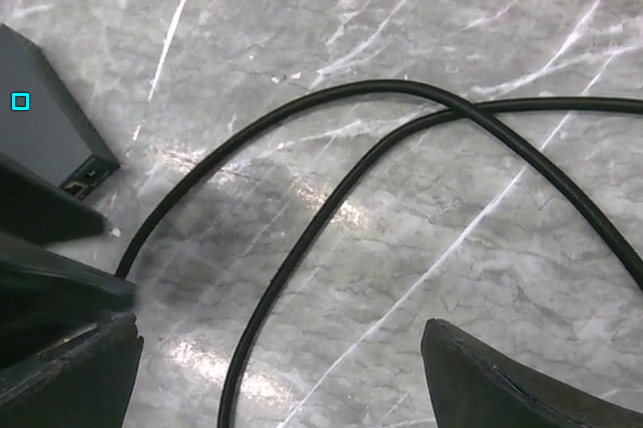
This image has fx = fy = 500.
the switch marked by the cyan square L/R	left
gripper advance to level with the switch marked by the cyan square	0.161 m
